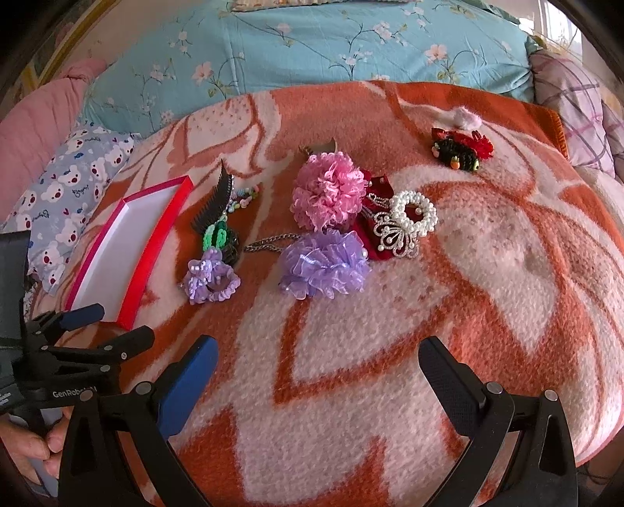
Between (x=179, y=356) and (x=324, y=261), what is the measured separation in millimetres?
180

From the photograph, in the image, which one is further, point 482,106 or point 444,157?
point 482,106

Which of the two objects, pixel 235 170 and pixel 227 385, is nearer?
pixel 227 385

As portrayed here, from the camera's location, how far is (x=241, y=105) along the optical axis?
0.452 meters

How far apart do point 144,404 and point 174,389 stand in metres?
0.013

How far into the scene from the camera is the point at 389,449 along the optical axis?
11.5cm

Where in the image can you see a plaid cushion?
(573, 101)

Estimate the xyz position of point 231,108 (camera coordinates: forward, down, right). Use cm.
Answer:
(45.8, -37.8, -20.3)

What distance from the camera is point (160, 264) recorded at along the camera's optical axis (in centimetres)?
29.4

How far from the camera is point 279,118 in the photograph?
44.6 centimetres

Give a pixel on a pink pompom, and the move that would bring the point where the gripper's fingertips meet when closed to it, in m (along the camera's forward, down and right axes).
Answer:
(330, 191), offset (0.095, -0.109, 0.012)

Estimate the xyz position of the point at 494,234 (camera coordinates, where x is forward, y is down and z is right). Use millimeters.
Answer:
(201, -33, 187)

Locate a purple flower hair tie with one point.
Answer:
[211, 277]

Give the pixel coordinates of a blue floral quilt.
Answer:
(332, 43)

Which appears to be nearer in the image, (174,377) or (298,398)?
(174,377)

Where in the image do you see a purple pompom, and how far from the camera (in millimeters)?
(324, 263), 171 millimeters

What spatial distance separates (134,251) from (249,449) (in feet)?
1.169

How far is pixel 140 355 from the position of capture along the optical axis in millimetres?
214

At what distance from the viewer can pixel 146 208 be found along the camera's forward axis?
38.7cm

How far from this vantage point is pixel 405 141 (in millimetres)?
315

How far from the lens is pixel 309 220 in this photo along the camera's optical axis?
24.4cm

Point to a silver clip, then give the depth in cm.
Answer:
(393, 235), 21.4 cm

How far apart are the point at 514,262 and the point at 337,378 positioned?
0.199 m
